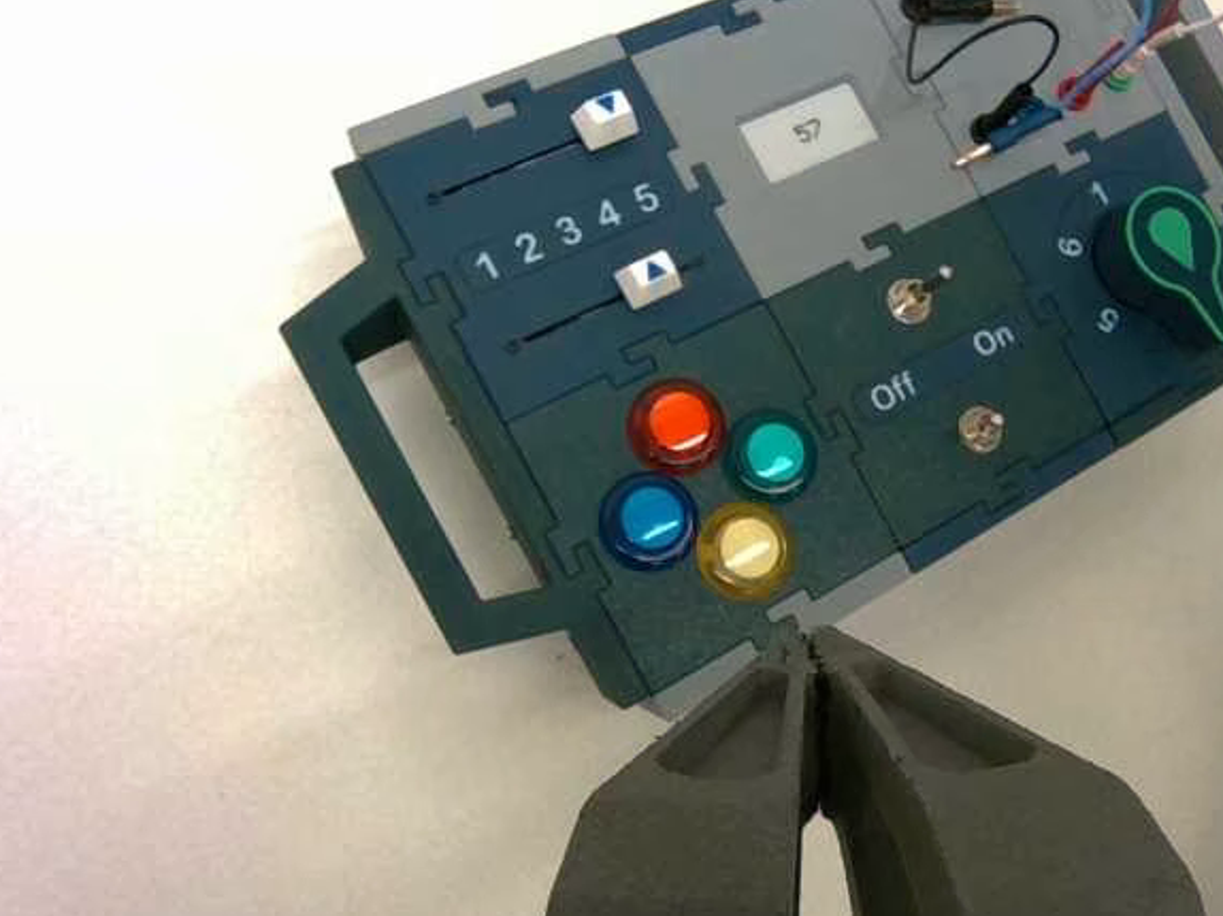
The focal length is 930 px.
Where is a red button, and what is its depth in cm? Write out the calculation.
Position in the image: (674, 424)
Edges: (627, 427), (725, 427)
Span in the image = 725 - 627 = 98 px
Physical span ≈ 3.3 cm
Distance = focal length × physical span / span in the image = 930 × 3.3 / 98 = 31.3 cm
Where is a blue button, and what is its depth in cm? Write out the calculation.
Position in the image: (653, 522)
Edges: (599, 521), (697, 521)
Span in the image = 697 - 599 = 98 px
Physical span ≈ 3.2 cm
Distance = focal length × physical span / span in the image = 930 × 3.2 / 98 = 30.4 cm
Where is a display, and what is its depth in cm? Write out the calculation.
Position in the image: (808, 131)
Edges: (795, 100), (821, 162)
Span in the image = √((821 - 795)² + (162 - 100)²) = 67 px
Physical span ≈ 2.6 cm
Distance = focal length × physical span / span in the image = 930 × 2.6 / 67 = 36.1 cm
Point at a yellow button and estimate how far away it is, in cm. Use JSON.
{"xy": [744, 548], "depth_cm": 30.4}
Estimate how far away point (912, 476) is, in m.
0.332
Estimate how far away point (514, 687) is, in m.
0.374
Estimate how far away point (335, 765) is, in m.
0.354
